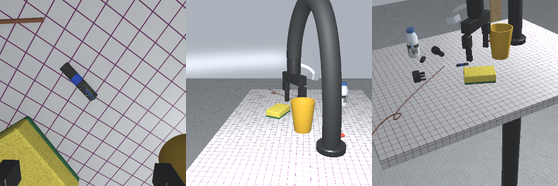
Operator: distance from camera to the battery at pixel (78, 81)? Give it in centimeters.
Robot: Approx. 14.0 cm
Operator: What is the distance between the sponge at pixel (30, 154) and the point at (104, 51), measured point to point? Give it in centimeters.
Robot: Approx. 12.0 cm
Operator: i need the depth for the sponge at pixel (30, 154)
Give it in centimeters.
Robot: Approx. 13.9 cm
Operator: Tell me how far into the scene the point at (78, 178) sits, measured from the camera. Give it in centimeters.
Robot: Approx. 17.7 cm
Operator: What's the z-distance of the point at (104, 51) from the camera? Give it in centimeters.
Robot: Approx. 14.2 cm
